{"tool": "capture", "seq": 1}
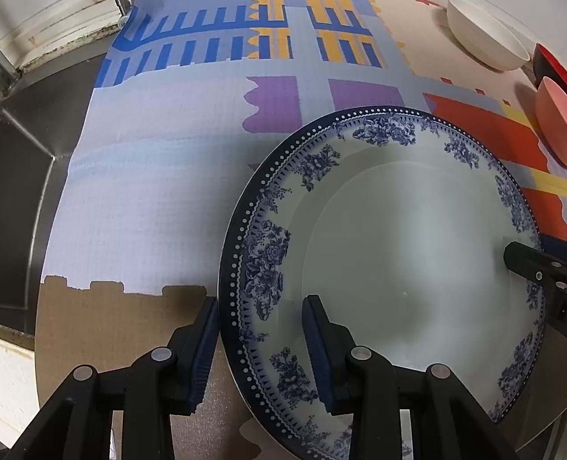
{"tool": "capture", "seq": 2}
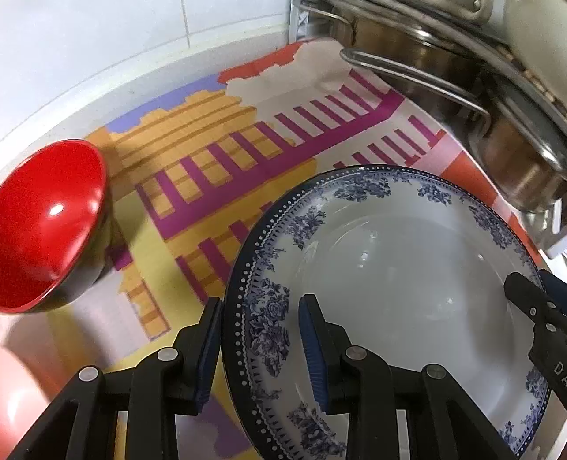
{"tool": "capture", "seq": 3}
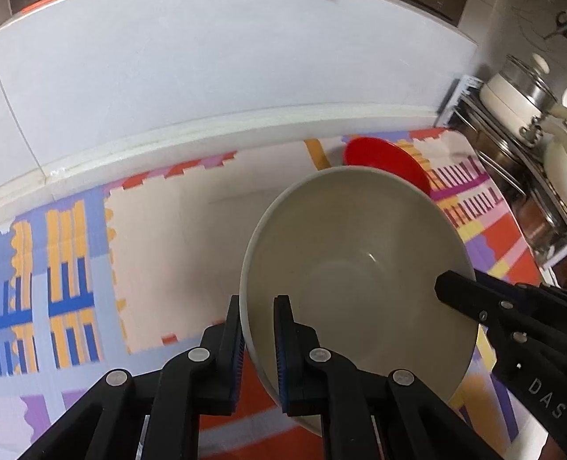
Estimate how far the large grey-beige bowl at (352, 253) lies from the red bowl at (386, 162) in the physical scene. 24.0cm
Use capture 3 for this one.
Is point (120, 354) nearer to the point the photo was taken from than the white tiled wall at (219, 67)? yep
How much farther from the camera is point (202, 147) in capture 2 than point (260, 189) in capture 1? 8.3cm
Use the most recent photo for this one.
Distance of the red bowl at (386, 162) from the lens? 34.4cm
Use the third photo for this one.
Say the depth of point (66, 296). 20.9cm
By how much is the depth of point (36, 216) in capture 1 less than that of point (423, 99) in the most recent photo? 29.3cm
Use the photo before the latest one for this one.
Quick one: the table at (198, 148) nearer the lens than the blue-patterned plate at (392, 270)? nope
